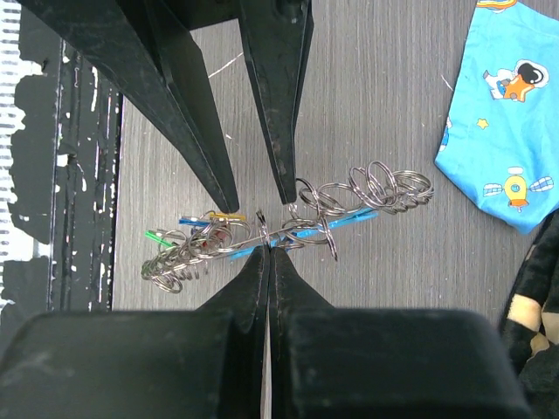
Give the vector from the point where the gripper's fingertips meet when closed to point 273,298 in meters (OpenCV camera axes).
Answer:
(0.002, 0.004, -0.060)

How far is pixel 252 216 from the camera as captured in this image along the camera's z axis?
15.07 inches

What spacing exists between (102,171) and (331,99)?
0.873ft

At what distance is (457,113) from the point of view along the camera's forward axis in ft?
1.311

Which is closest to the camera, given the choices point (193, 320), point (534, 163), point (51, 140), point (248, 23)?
point (193, 320)

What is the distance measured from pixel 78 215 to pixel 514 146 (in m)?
0.494

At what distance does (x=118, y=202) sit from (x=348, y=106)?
0.915 ft

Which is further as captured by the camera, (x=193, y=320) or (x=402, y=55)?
(x=402, y=55)

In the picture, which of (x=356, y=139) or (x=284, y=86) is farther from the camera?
(x=356, y=139)

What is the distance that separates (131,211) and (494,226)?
425mm

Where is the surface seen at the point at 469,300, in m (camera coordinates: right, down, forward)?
(0.234, 0.105, 0.409)

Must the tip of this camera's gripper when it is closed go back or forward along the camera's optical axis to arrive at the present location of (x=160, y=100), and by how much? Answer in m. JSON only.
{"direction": "back", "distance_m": 0.046}

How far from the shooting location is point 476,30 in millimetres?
415

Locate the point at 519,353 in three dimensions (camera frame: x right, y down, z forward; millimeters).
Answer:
(273, 157, 378)

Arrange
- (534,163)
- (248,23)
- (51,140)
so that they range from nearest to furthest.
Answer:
(248,23) < (51,140) < (534,163)

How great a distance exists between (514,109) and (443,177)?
116 mm

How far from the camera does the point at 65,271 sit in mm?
357

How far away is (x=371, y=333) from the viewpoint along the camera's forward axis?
3.3 centimetres

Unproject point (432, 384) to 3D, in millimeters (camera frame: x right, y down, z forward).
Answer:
(14, 15, 30)

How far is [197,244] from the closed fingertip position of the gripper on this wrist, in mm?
37

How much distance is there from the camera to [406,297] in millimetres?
400

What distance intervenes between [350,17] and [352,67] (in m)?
0.061

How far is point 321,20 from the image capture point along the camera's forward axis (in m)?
0.397

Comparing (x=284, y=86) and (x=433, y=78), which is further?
(x=433, y=78)

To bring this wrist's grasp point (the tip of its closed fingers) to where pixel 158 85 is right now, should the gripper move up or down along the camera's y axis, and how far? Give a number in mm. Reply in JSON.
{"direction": "up", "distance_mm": 55}

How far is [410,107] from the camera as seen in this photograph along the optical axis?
0.406 metres

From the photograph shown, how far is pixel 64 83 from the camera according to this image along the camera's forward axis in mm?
361
